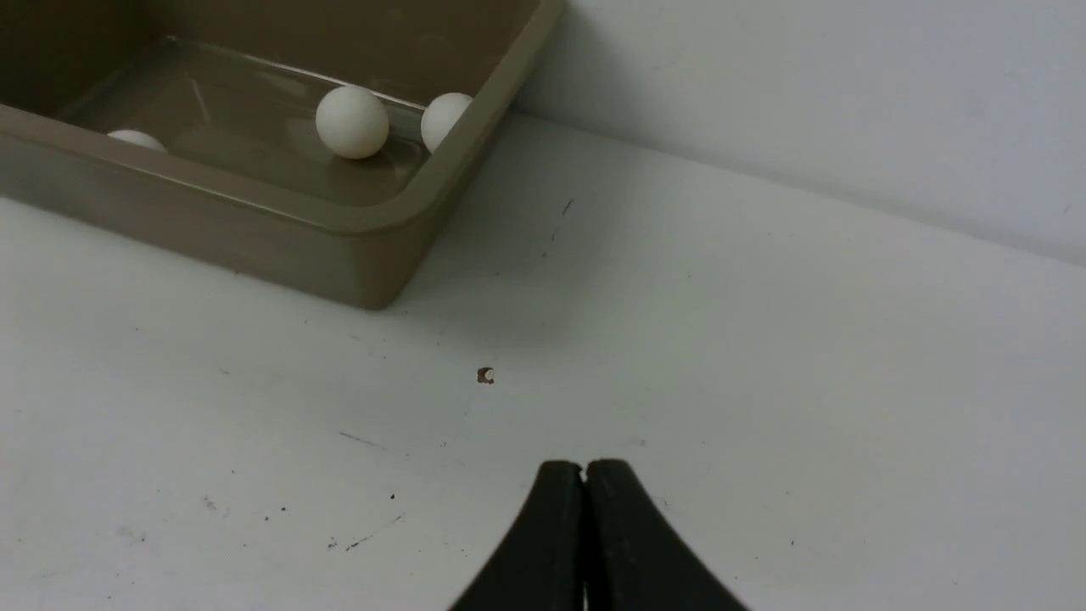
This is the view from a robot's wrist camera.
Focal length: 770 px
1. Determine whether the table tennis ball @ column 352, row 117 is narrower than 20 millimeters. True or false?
False
